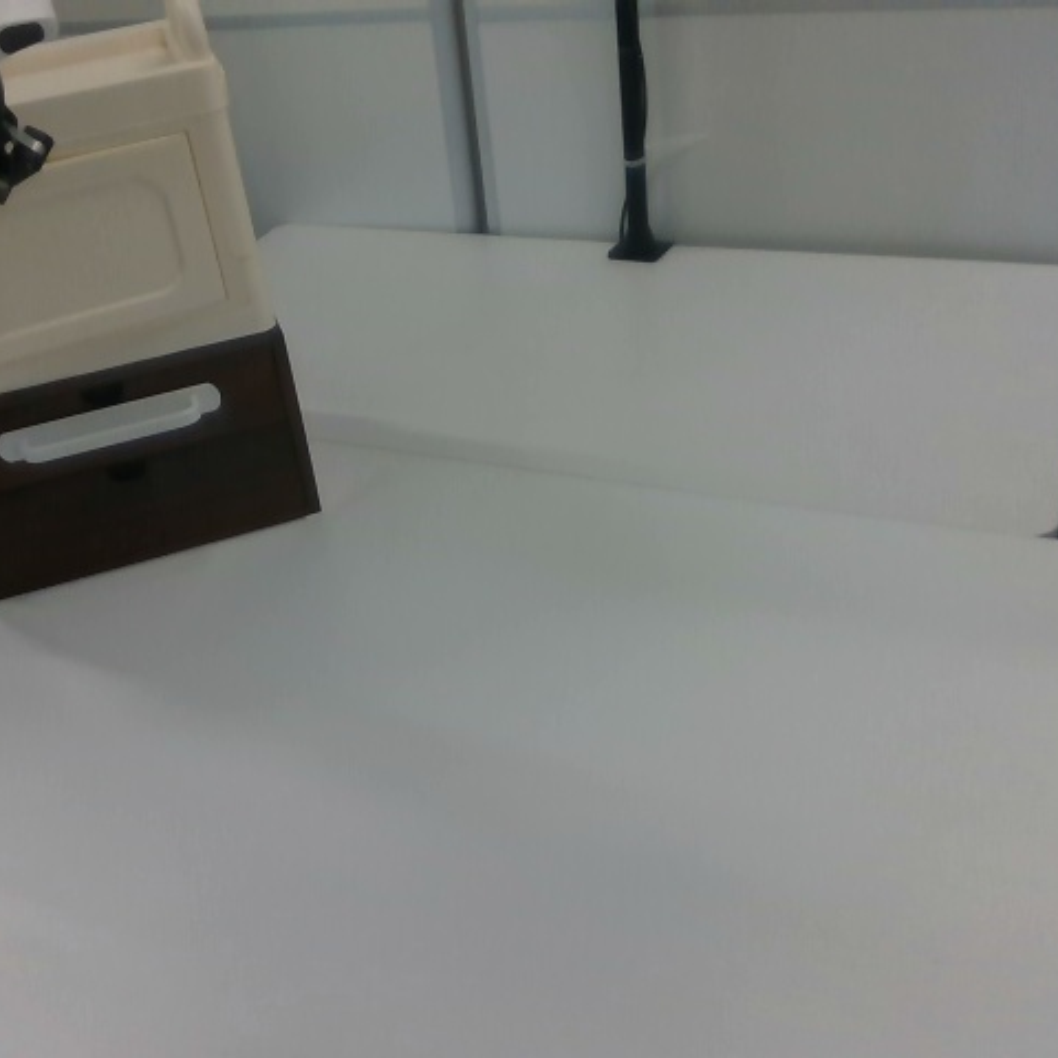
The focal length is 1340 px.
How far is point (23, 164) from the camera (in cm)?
101.8
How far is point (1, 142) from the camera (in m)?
1.000
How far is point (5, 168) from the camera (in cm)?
105.0
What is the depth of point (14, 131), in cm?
100.3
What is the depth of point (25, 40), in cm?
92.3
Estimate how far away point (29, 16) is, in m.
0.910
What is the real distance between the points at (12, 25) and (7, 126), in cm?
10.7
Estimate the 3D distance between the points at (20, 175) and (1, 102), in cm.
7.0
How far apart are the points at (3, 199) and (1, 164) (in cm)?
4.9
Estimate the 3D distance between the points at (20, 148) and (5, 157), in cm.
4.9
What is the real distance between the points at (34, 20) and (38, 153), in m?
0.122
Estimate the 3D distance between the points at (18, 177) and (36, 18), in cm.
15.8
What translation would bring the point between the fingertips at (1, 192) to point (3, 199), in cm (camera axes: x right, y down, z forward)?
0.4, 0.7, -0.7
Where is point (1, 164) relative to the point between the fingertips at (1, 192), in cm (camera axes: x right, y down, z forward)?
1.7, -1.0, -5.1
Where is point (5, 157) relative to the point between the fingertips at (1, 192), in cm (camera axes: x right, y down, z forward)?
2.0, -1.5, -4.9
